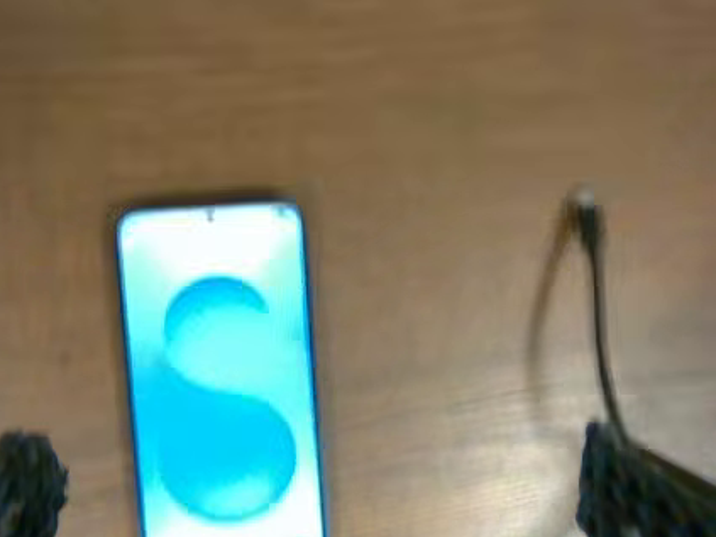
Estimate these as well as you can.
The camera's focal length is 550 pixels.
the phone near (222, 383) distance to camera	8.6 inches
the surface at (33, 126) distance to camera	8.3 inches
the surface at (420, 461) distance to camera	9.7 inches
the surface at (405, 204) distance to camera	9.6 inches
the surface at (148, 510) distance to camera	8.5 inches
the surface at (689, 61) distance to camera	10.7 inches
